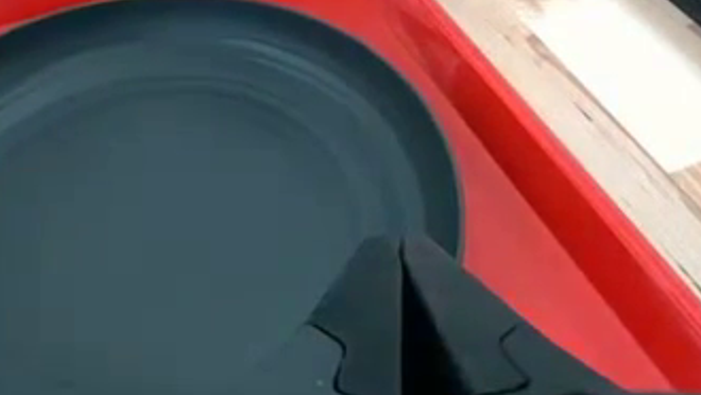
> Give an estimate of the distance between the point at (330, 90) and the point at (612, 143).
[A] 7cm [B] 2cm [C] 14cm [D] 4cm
C
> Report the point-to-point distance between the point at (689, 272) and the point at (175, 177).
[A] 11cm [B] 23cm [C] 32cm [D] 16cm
B
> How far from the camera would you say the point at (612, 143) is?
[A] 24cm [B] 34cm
B
